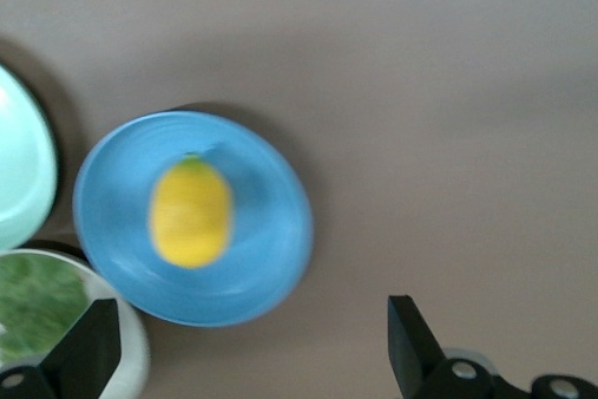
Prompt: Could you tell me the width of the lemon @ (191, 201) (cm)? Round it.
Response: About 6 cm.

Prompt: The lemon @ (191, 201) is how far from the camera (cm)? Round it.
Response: About 35 cm.

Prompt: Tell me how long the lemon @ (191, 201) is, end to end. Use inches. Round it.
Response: About 4 in.

